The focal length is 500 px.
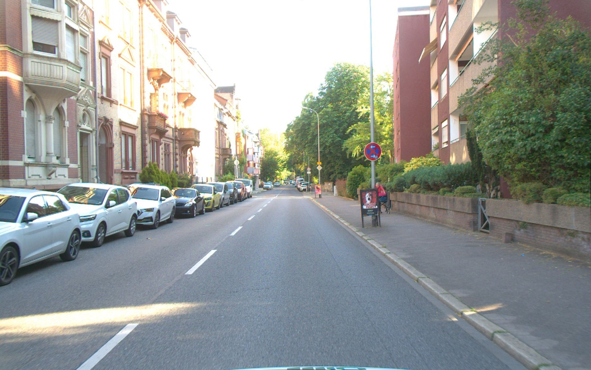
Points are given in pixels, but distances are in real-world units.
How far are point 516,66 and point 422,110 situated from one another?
29.0 metres

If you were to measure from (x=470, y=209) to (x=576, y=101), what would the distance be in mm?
5443

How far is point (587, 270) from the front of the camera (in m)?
7.73

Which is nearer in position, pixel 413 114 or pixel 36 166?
pixel 36 166

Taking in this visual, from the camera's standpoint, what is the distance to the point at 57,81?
19.2m

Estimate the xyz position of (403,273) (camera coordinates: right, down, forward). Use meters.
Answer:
(1.79, 1.51, 8.61)

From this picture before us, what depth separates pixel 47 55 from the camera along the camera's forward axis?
18.5 m

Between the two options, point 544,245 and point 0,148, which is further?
point 0,148

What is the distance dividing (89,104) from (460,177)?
58.9ft

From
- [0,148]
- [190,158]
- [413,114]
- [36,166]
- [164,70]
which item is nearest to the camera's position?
[0,148]

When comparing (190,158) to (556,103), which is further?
(190,158)

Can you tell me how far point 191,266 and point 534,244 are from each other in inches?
278

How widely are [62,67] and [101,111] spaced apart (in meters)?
7.28

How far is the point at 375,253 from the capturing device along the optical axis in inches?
432

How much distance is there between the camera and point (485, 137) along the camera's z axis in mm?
12109

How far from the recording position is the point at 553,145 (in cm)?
934

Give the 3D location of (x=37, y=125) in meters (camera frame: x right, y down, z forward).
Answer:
(-10.31, -2.09, 19.49)

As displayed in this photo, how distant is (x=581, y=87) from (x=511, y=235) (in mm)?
3650

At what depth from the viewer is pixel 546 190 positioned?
9.79 m

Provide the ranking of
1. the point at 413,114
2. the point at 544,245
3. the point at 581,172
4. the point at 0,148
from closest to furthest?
the point at 581,172 → the point at 544,245 → the point at 0,148 → the point at 413,114

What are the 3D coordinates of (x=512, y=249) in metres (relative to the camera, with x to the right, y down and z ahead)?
(4.34, 1.31, 10.13)

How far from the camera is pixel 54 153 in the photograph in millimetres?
20631

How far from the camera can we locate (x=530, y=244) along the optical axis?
10.6 metres
